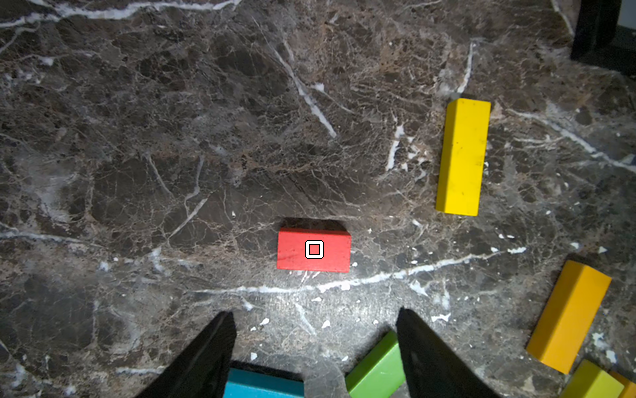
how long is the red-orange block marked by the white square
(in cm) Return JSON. {"value_cm": 5.9}
